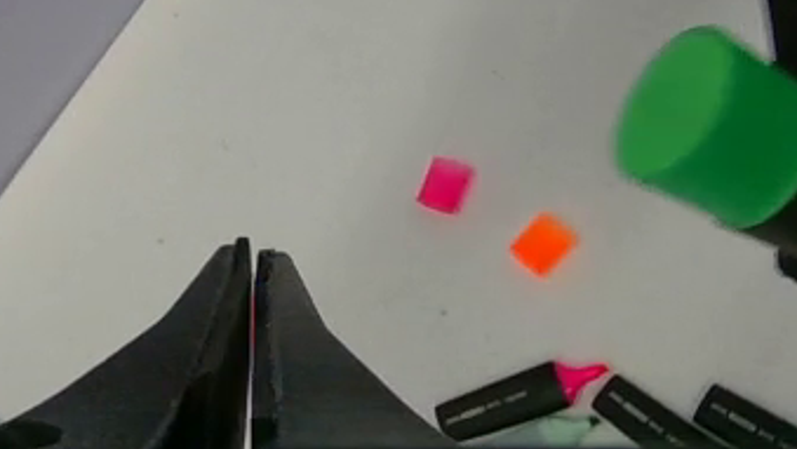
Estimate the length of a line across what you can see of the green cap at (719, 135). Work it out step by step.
Physical size ≈ 2.4 cm
Edges: (687, 201), (758, 58)
Size in pixels = √((758 - 687)² + (201 - 58)²) = 160 px
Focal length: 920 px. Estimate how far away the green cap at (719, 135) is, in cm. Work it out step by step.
Distance = focal length · physical size / size in pixels = 920 · 2.4 / 160 = 13.8 cm
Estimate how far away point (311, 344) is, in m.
0.101
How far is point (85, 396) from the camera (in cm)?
8.7
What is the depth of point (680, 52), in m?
0.142
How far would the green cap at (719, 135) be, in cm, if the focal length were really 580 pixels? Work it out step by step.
Distance = focal length · physical size / size in pixels = 580 · 2.4 / 160 = 8.7 cm
